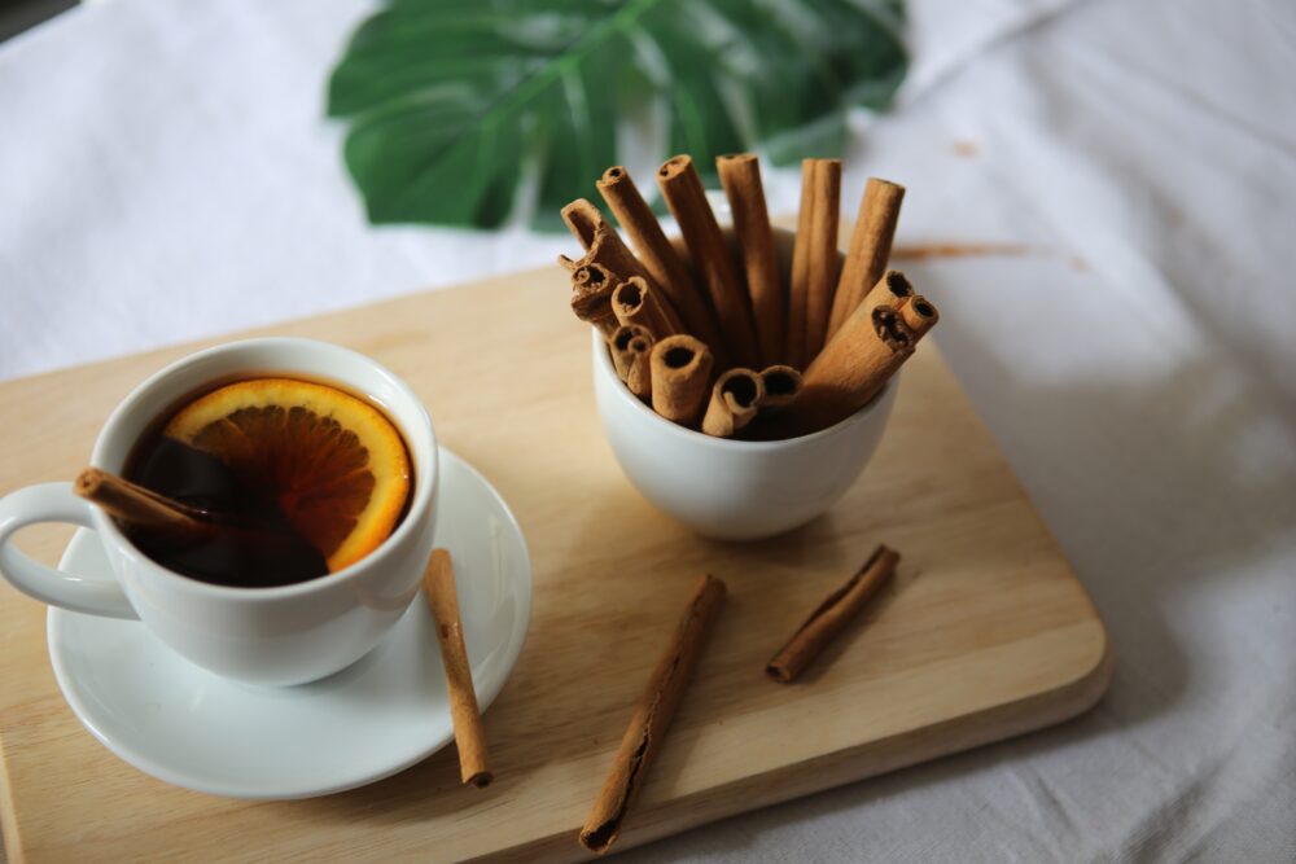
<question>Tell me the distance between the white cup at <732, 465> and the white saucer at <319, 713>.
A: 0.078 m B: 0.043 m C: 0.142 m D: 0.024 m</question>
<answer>C</answer>
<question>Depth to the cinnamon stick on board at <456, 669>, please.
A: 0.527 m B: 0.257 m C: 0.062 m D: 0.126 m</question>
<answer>A</answer>
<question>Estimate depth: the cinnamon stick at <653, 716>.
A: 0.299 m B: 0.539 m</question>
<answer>B</answer>
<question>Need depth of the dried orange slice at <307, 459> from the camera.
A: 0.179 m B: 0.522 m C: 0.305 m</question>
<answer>B</answer>
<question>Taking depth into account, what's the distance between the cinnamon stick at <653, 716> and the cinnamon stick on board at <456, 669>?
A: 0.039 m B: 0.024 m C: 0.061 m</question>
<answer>C</answer>
